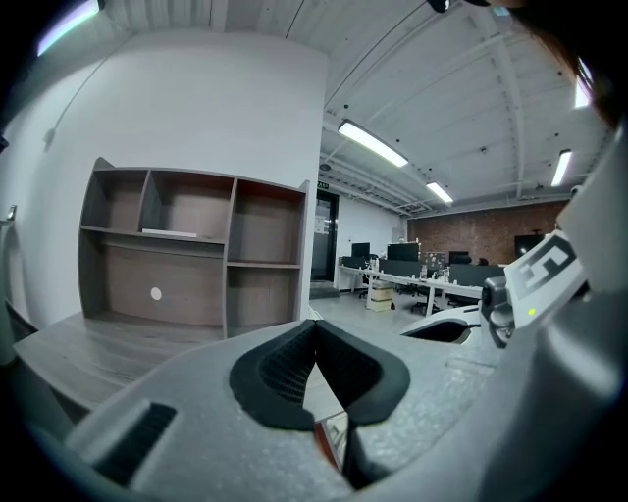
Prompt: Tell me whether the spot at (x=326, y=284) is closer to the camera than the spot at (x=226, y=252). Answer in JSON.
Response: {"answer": false}

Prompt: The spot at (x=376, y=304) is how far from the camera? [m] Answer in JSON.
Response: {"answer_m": 2.67}

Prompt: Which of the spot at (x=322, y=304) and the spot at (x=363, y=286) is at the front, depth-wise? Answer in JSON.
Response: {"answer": "spot at (x=322, y=304)"}

